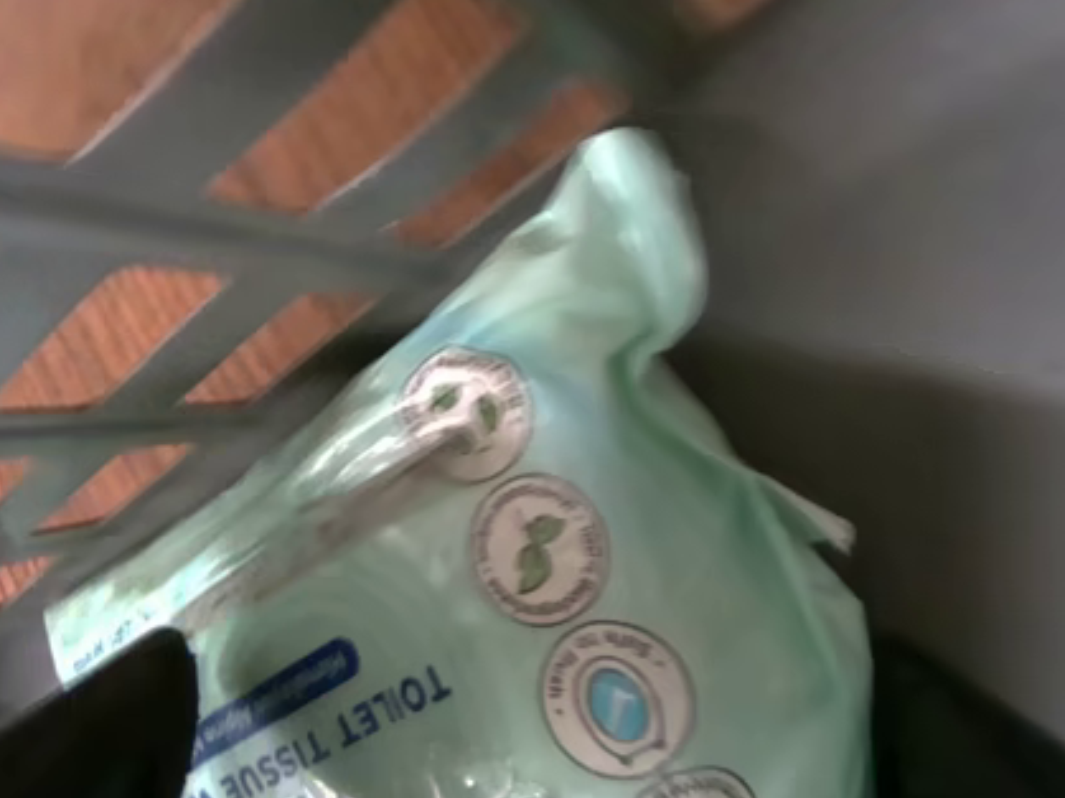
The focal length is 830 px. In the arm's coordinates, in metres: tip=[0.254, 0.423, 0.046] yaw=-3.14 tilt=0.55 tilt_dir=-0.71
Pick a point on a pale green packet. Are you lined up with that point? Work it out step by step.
Pale green packet: pixel (514, 611)
Going straight down, the gripper lands at: (506, 678)
Offset right in the image: about 0.006 m
Offset up in the image: about 0.013 m
Image right, in the arm's axes = (cos(yaw), sin(yaw)) = (cos(-3.14), sin(-3.14)) = (-1.000, -0.002)
Image up, in the arm's axes = (-sin(yaw), cos(yaw)) = (0.002, -1.000)
Move = offset right * image right + offset up * image up = 0.006 * (-1.000, -0.002) + 0.013 * (0.002, -1.000) = (-0.006, -0.013) m
Goal = tip + move = (0.254, 0.423) + (-0.006, -0.013) = (0.248, 0.410) m
Distance to move = sqrt((-0.006)^2 + (-0.013)^2) = 0.014 m
Lined up (within 0.02 m)? 0.014 < 0.02, so yes
